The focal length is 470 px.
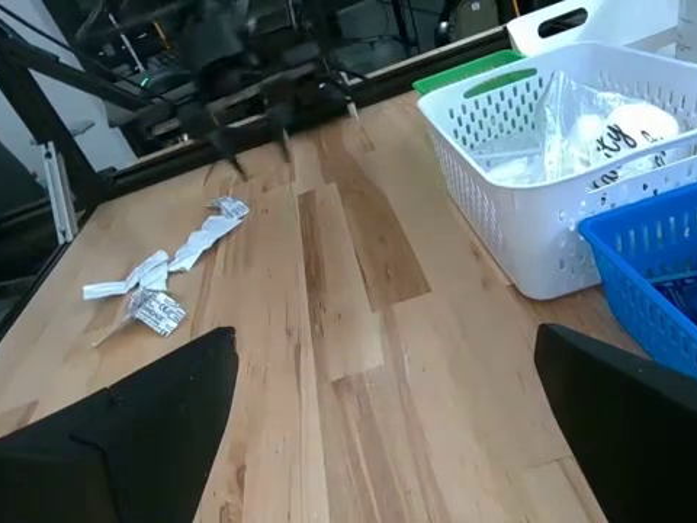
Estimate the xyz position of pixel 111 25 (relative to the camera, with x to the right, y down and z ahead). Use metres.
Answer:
(-0.213, -0.212, 0.418)

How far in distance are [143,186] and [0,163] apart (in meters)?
1.286

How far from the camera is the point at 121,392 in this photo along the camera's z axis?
7.1 centimetres

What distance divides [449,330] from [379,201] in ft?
0.628

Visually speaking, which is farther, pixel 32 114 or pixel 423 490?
pixel 32 114

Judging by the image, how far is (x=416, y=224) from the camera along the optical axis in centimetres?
39.5

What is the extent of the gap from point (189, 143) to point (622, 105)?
2.148 ft

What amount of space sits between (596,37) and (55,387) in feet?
2.081

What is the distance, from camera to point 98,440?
5.8 cm

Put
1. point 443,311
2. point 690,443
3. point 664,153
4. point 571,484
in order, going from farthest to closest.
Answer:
point 443,311
point 664,153
point 571,484
point 690,443

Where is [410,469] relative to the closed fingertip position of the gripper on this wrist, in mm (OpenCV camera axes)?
(19, 81, 115)

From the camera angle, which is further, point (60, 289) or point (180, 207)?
point (180, 207)

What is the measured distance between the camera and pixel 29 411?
353mm

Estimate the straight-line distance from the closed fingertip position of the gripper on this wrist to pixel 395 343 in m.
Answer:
0.188

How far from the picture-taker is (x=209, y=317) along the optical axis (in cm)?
37.9

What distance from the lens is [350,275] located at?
1.205ft

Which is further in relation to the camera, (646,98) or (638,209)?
(646,98)

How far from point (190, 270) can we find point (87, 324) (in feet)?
0.342

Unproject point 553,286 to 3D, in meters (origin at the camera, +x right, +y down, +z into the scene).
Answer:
(0.119, 0.015, 0.269)

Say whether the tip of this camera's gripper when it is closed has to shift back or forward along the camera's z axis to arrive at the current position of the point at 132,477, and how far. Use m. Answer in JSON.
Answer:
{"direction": "back", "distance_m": 0.045}

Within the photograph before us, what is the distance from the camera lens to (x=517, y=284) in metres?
0.287

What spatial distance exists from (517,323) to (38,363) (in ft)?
1.295

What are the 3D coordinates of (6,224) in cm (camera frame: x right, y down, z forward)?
(-53.2, -5.8, 72.5)

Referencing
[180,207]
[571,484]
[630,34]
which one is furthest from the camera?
[180,207]

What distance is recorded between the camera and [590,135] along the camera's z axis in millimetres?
257

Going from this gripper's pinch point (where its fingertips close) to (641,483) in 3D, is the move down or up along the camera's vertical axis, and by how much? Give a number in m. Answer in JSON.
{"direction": "down", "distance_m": 0.017}

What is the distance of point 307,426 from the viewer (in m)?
0.263
